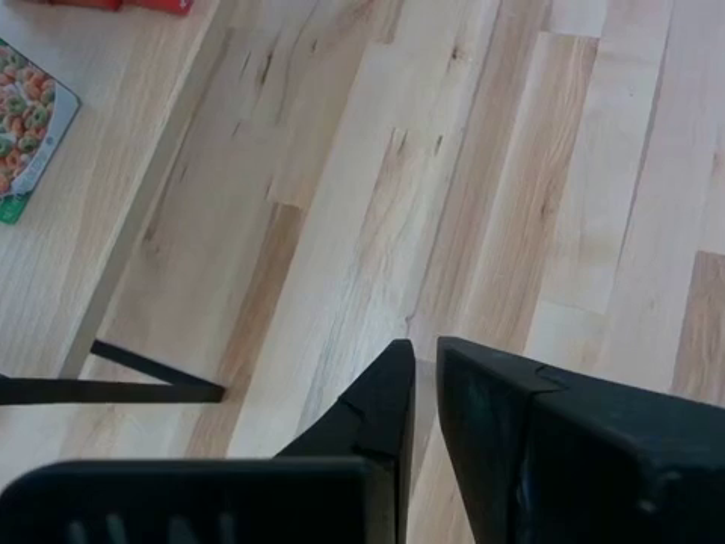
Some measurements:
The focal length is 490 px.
please estimate depth for the spot at x=260, y=268
Use inches. Use a full sentence. The depth of the spot at x=260, y=268 is 14.7 inches.
please estimate depth for the spot at x=429, y=191
Use inches. Use a full sentence. The depth of the spot at x=429, y=191 is 14.1 inches.
please estimate depth for the spot at x=195, y=151
Use inches. Use a full sentence. The depth of the spot at x=195, y=151 is 16.3 inches.
please estimate depth for the spot at x=568, y=313
Use inches. Use a full sentence. The depth of the spot at x=568, y=313 is 12.4 inches.
please estimate depth for the spot at x=654, y=135
Use inches. Use a full sentence. The depth of the spot at x=654, y=135 is 13.0 inches.
please estimate depth for the spot at x=204, y=278
Use inches. Use a full sentence. The depth of the spot at x=204, y=278 is 15.0 inches.
Find the depth of the spot at x=366, y=70. Use inches. Use a full sentence. From the lens, the spot at x=366, y=70 is about 15.6 inches away.
